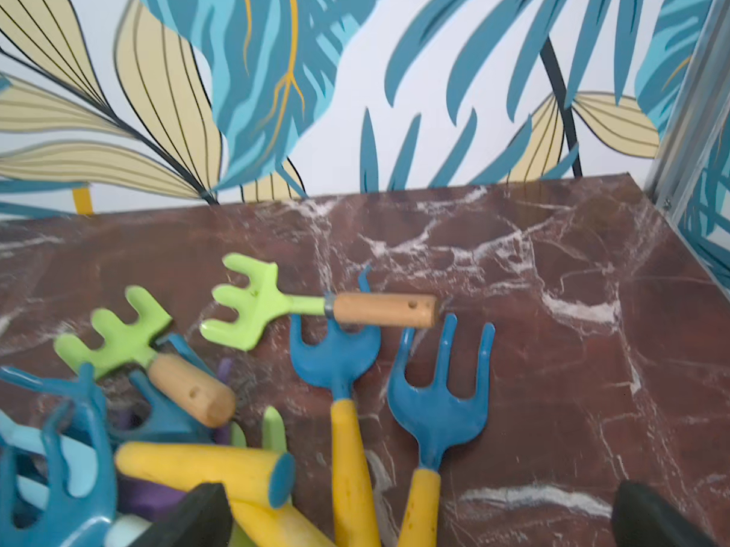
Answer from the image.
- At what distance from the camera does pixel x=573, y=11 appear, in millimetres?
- 357 mm.
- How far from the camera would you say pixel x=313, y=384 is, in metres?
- 0.312 m.
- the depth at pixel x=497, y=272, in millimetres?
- 375 mm.
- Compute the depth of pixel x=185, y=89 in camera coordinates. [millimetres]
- 429 mm.
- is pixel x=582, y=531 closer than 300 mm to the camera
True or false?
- True.
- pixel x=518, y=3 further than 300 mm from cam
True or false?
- True.
